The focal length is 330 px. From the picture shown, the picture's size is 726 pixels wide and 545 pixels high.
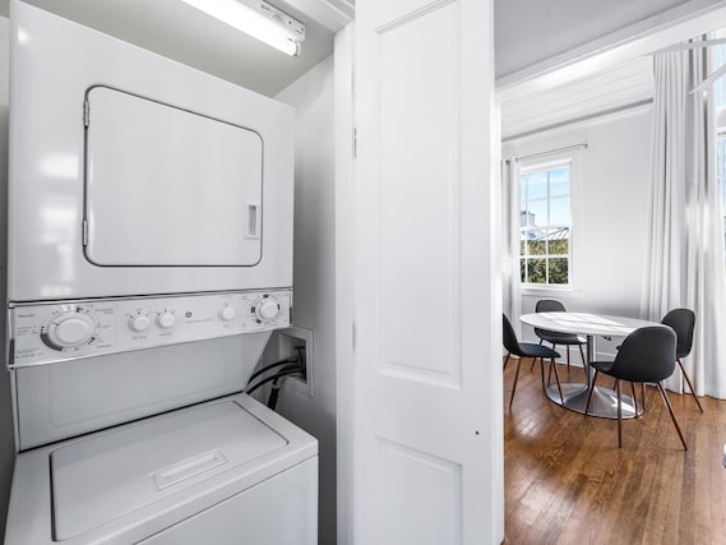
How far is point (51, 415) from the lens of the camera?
106 centimetres

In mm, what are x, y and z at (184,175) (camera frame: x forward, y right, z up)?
(997, -518, 283)

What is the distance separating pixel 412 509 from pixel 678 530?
1506 millimetres

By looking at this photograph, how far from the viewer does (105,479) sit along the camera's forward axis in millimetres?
879

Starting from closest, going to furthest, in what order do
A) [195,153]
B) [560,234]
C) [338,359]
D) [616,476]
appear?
[195,153] < [338,359] < [616,476] < [560,234]

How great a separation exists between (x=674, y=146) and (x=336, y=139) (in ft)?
11.9

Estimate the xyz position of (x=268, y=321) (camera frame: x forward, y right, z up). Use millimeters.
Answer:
(1182, -327, -170)

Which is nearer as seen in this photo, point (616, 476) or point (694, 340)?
point (616, 476)

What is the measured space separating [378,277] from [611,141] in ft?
13.2

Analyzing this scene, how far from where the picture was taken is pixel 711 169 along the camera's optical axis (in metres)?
2.85

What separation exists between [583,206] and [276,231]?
3.99 meters

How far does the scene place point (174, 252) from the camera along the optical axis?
38.8 inches

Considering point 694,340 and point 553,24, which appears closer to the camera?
point 553,24

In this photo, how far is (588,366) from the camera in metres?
2.78

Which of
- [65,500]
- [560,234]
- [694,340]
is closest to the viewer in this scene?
[65,500]

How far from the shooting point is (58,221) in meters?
0.81

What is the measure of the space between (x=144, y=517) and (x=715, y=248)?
4.28 metres

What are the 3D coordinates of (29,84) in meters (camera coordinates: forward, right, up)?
(0.78, -0.74, 0.42)

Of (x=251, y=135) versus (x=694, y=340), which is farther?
(x=694, y=340)

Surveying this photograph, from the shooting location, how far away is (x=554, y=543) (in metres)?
1.49

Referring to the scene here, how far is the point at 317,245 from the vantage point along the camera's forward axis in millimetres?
1438

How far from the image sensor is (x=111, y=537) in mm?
690

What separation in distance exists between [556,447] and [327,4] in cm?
276
